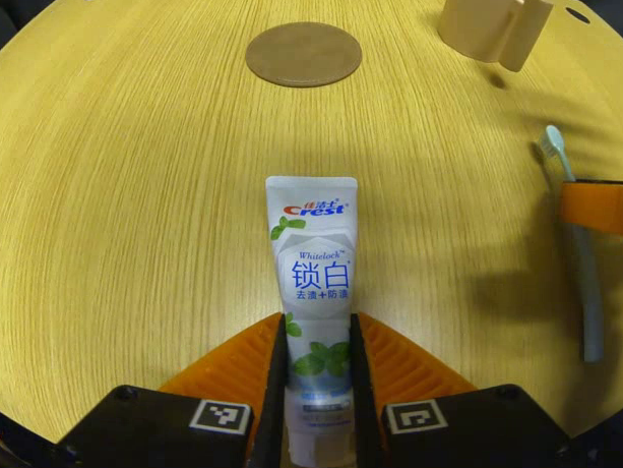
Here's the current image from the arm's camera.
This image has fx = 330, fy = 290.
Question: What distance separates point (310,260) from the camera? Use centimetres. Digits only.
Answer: 13.1

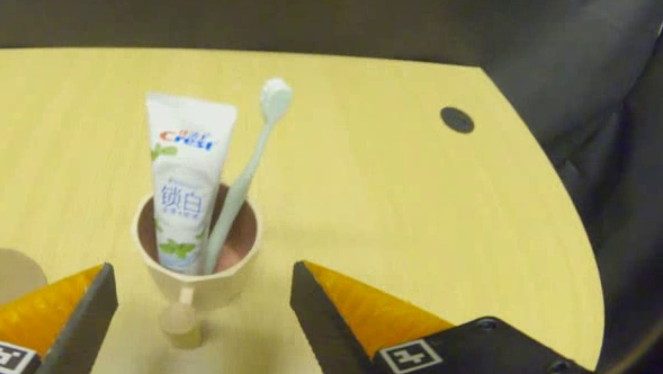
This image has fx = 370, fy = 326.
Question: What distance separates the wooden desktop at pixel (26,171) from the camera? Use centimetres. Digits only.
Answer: 26.2

